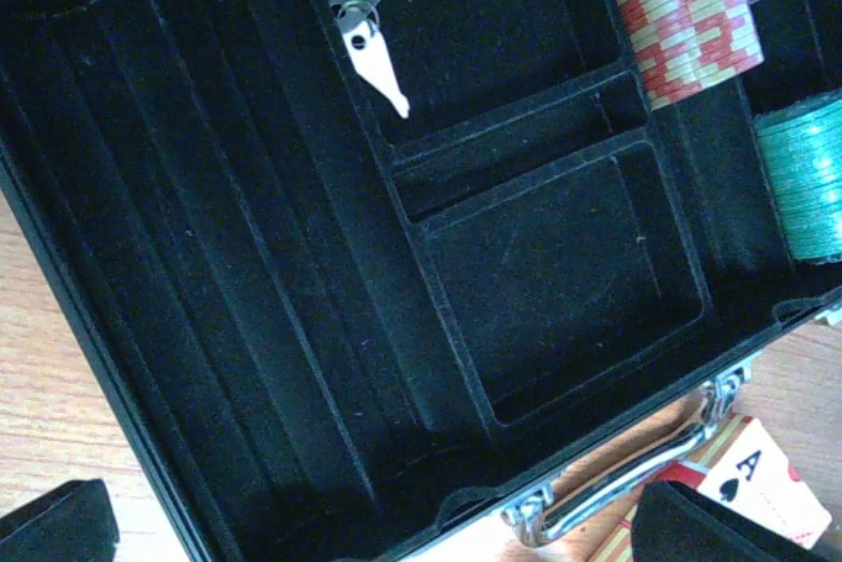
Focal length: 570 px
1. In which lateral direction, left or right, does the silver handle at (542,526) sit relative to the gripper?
From the hand's current position, the silver handle at (542,526) is to the right.
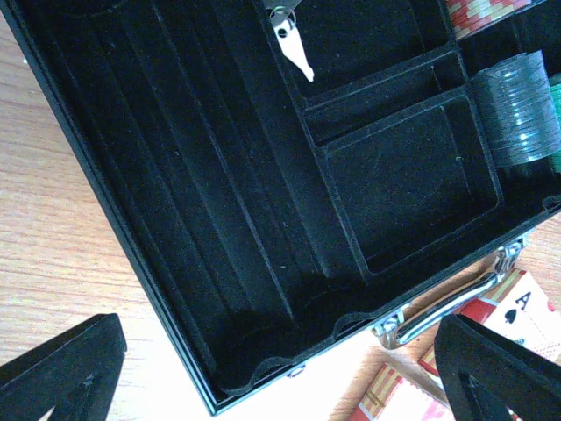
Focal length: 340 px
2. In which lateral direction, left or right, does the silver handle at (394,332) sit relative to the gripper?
From the hand's current position, the silver handle at (394,332) is to the right.
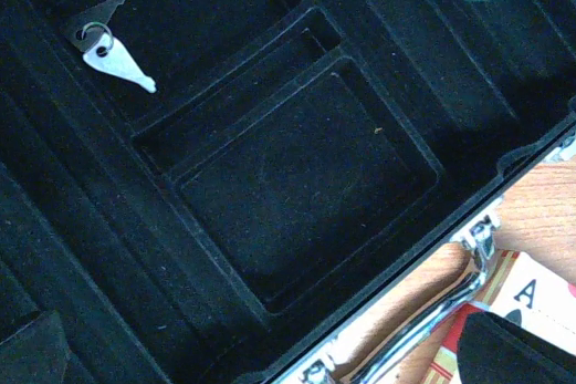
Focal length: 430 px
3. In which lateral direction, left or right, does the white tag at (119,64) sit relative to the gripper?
From the hand's current position, the white tag at (119,64) is to the left.
